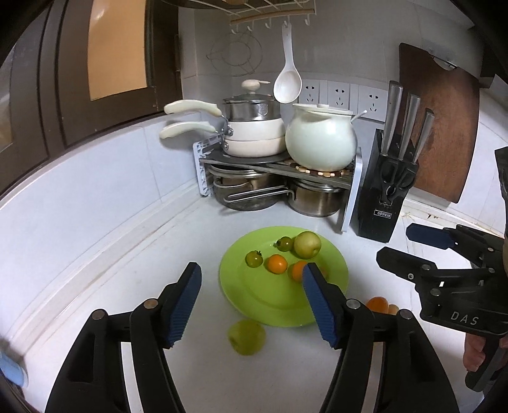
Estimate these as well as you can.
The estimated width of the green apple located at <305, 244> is 0.050 m.
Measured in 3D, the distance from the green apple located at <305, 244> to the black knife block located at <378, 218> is 0.185 m.
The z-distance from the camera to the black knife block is 0.360 m.
